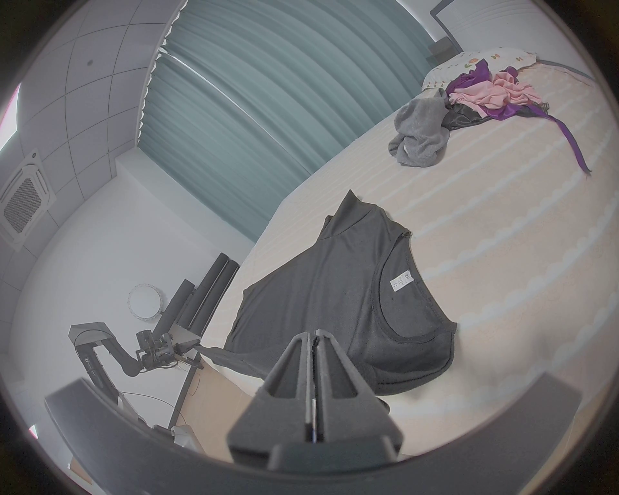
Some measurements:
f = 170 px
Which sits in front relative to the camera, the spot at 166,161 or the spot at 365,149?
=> spot at 365,149
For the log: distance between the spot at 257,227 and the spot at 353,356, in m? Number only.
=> 2.52
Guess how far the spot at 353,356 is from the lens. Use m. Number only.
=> 0.18
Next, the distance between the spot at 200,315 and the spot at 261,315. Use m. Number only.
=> 1.98
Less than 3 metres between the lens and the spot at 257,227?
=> Yep.
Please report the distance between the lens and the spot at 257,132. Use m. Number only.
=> 1.47
